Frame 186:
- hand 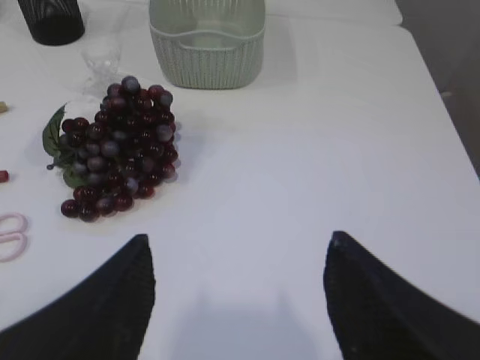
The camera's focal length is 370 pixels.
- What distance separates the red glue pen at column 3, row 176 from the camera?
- 15.7 in
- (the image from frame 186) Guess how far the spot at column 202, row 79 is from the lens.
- 19.9 in
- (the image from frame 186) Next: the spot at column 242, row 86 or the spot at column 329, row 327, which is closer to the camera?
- The spot at column 329, row 327
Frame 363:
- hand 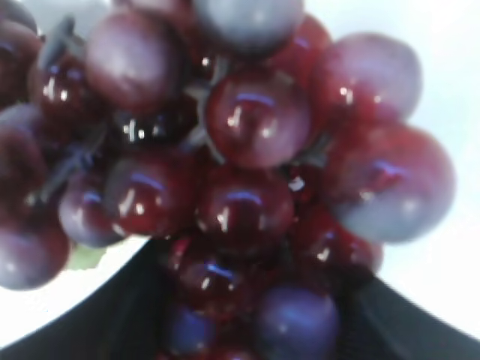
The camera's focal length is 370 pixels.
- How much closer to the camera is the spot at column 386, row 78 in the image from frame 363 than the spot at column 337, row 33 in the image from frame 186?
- 21.9 in
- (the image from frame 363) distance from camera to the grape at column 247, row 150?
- 3.3 in
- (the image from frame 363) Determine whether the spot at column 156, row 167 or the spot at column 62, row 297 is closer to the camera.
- The spot at column 156, row 167
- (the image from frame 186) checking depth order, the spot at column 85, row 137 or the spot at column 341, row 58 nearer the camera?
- The spot at column 85, row 137
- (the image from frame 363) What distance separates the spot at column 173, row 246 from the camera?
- 3.8 in
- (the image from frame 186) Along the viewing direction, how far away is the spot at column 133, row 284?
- 3.8 in
